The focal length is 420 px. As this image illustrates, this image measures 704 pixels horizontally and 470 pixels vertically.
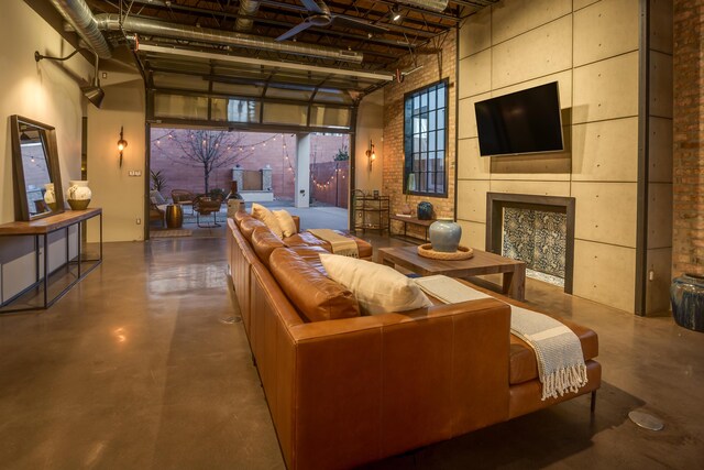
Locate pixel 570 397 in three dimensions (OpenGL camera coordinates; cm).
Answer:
(110, -82, -213)

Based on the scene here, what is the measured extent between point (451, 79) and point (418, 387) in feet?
20.7

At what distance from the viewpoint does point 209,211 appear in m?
10.2

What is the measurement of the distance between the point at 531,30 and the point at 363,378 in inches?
204

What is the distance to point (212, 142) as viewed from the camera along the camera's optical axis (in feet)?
57.1

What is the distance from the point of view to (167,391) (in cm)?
250

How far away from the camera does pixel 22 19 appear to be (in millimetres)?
4438

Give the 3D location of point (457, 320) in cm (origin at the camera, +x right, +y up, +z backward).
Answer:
(44, -36, -178)

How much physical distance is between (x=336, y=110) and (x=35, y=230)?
22.1 ft

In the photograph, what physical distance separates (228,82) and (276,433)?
7676 millimetres

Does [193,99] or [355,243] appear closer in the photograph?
[355,243]

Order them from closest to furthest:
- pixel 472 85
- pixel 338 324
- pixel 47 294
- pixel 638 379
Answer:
1. pixel 338 324
2. pixel 638 379
3. pixel 47 294
4. pixel 472 85

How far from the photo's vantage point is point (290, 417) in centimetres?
155

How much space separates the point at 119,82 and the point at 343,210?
28.1ft

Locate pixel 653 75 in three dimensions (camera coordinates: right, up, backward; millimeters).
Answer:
(2773, 1465, -3879)

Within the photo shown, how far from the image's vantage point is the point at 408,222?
329 inches

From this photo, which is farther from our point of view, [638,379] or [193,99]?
[193,99]

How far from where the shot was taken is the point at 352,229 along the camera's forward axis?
9523 millimetres

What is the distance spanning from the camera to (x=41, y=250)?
4.88 m

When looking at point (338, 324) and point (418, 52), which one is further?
point (418, 52)

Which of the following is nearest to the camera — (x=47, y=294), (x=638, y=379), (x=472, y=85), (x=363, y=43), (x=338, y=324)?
(x=338, y=324)

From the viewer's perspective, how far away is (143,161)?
802cm

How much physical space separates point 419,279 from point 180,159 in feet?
55.7
